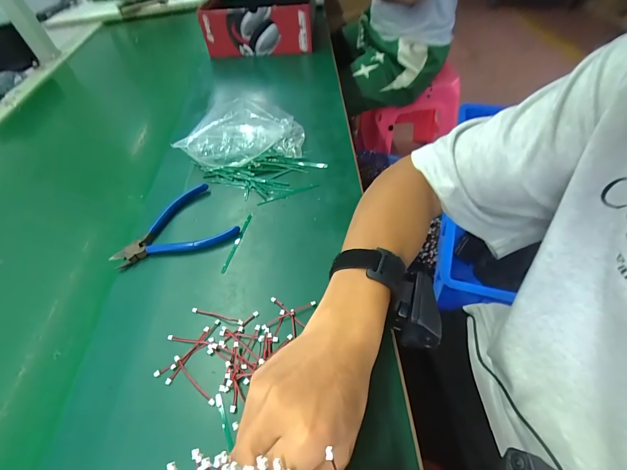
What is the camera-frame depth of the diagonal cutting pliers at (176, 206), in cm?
39.1
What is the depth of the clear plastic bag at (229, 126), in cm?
46.8
